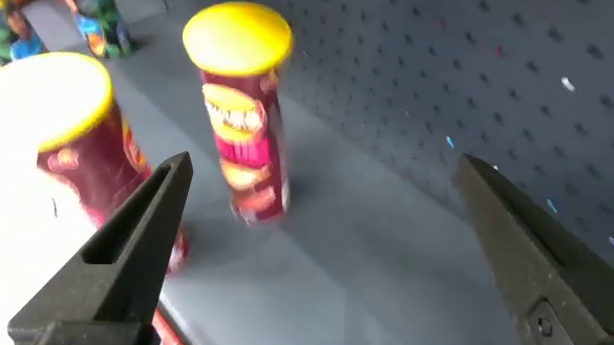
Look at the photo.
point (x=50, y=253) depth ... 37.4 cm.
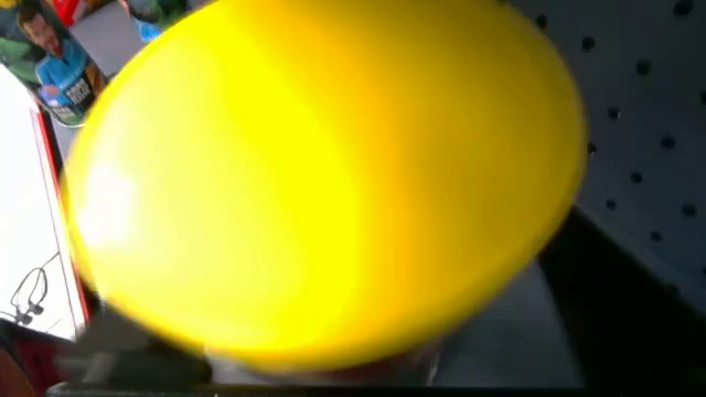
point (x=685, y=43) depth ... 14.1 cm.
